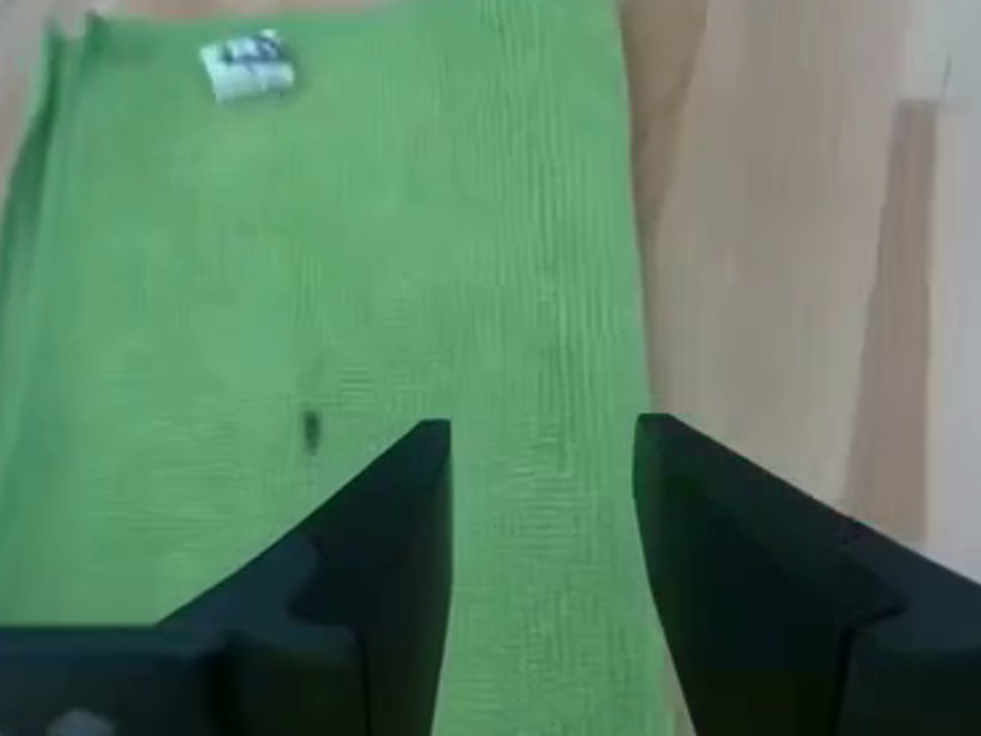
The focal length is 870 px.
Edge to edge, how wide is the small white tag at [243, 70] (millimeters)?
The true width of the small white tag at [243, 70] is 22 mm.
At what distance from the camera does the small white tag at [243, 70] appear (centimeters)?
From where the picture was taken, the small white tag at [243, 70] is about 21.4 cm away.
